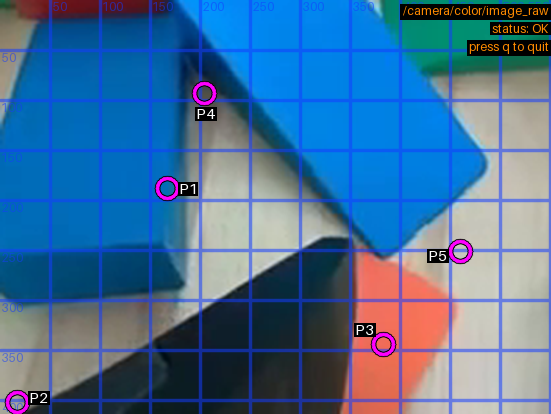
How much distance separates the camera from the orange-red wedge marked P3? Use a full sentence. The range from the camera to the orange-red wedge marked P3 is 5.9 inches.
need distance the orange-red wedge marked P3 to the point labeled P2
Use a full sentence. The direct distance between the orange-red wedge marked P3 and the point labeled P2 works out to 2.4 inches.
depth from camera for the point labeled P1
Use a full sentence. Looking through the camera, the point labeled P1 is about 6.0 inches away.
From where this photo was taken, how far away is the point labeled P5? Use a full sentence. The distance from the camera to the point labeled P5 comes out to 6.4 inches.
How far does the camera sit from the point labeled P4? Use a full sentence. As far as I can tell, the point labeled P4 is 7.1 inches from the camera.
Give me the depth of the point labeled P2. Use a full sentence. Seen from the camera, the point labeled P2 lies at a depth of 6.3 inches.
